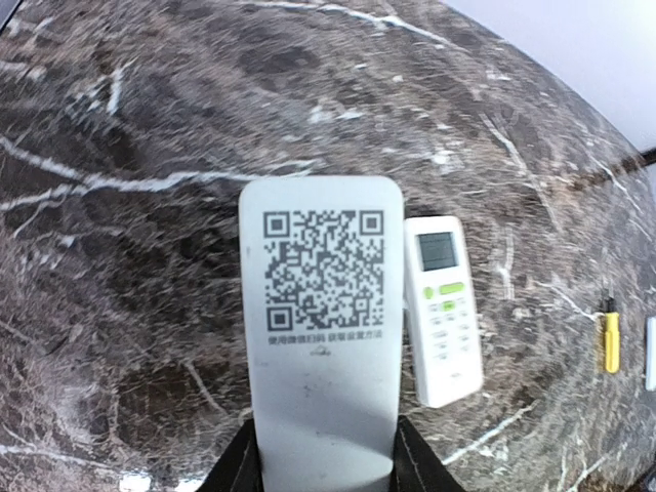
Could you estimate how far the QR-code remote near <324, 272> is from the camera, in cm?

7.3

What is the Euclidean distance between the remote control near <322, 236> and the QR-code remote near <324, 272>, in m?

0.007

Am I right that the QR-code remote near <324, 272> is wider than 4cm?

no

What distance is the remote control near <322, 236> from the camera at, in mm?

73

